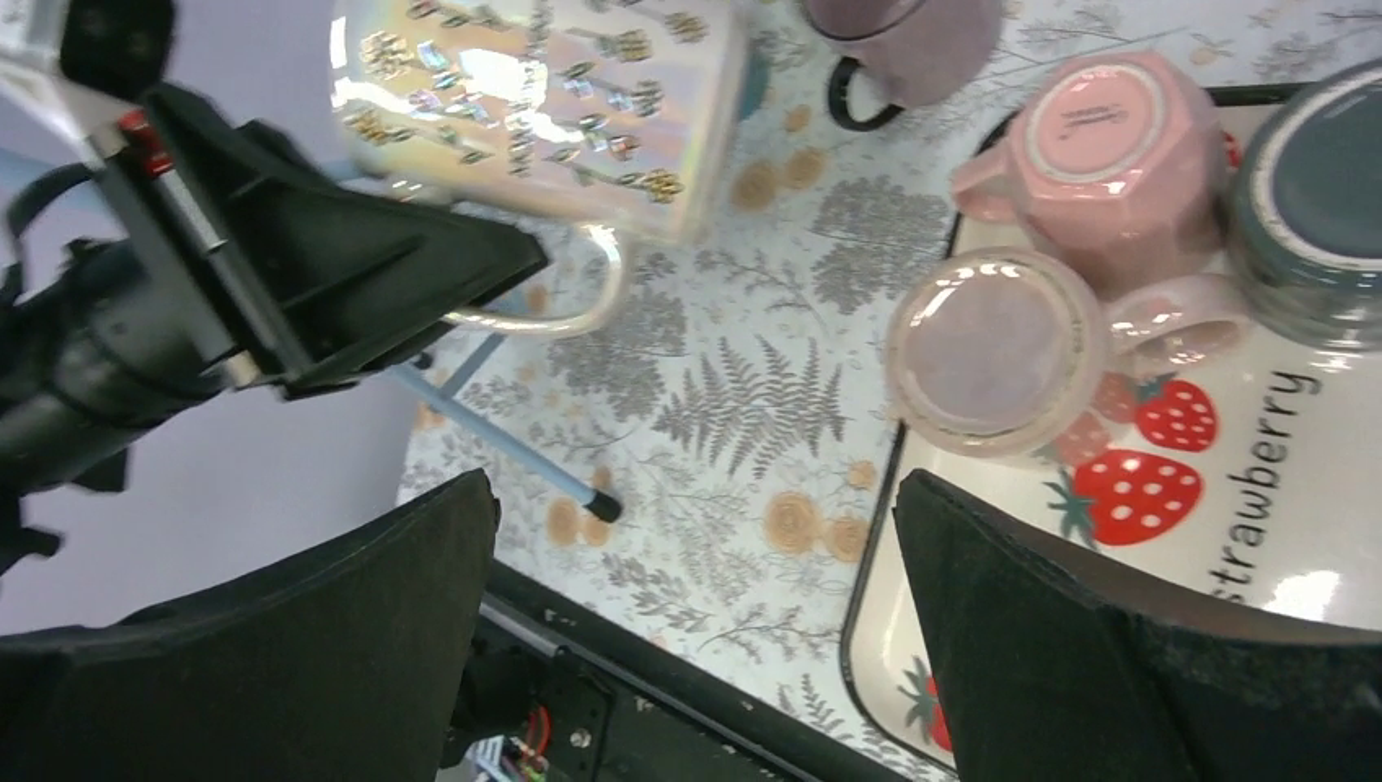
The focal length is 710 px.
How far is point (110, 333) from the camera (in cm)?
22.3
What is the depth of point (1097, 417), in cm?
28.8
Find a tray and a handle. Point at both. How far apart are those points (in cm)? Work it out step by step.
Tray: pixel (1268, 569), depth ≈ 30.0 cm
Handle: pixel (1177, 321), depth ≈ 25.3 cm
Gap across the image ≈ 12.4 cm
Depth gap = 30.0 − 25.3 = 4.7 cm
Straight-line distance = √(gap across the image² + depth gap²) = √(12.4² + 4.7²) = 13.3 cm
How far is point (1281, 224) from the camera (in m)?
0.245
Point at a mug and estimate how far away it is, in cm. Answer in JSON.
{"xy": [1100, 171], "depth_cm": 26.0}
